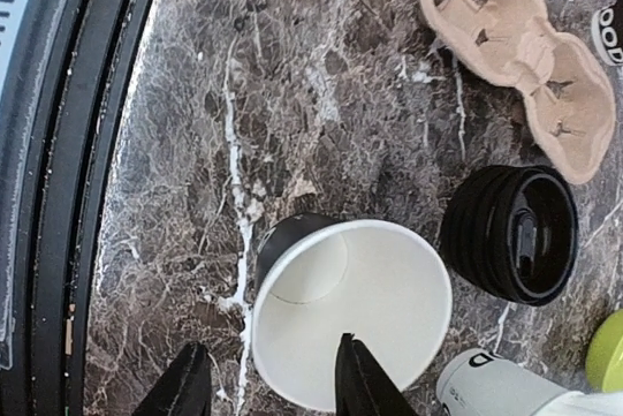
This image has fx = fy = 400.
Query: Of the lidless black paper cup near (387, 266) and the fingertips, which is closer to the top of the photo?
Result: The lidless black paper cup near (387, 266) is nearer the top of the photo than the fingertips.
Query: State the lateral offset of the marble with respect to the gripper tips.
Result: 0.5 inches to the right, more or less.
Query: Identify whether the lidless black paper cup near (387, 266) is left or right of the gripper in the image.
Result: Should be right.
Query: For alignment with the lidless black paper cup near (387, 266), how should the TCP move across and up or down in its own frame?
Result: Move the gripper 2.0 inches to the right and 1.2 inches down.
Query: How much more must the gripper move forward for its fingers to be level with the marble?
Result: 7.3 inches.
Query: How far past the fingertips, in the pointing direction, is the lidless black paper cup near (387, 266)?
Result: 2.8 inches or so.
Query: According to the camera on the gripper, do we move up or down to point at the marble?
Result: Move the hand up.
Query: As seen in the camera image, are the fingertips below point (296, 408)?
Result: No.
